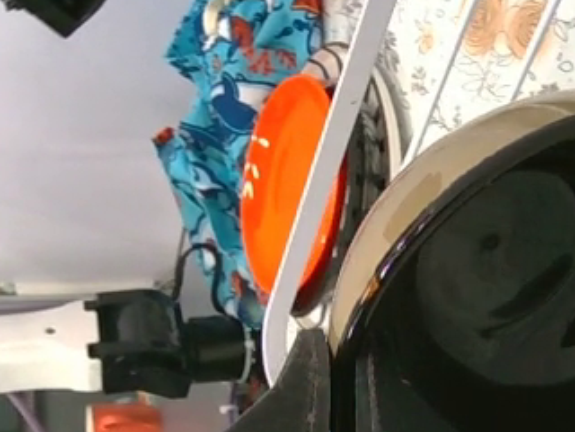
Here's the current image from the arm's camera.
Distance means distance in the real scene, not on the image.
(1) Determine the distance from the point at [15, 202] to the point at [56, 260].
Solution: 10.9 centimeters
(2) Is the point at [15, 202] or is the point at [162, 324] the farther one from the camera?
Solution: The point at [15, 202]
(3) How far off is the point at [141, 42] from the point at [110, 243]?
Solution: 29.5 centimeters
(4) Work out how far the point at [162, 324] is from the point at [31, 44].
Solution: 33.5 centimeters
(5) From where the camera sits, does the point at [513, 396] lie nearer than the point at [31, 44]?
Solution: Yep
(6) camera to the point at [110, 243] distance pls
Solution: 95.4 centimeters
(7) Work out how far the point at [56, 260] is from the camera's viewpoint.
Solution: 94.9 centimeters
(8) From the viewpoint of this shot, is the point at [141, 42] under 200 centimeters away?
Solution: Yep
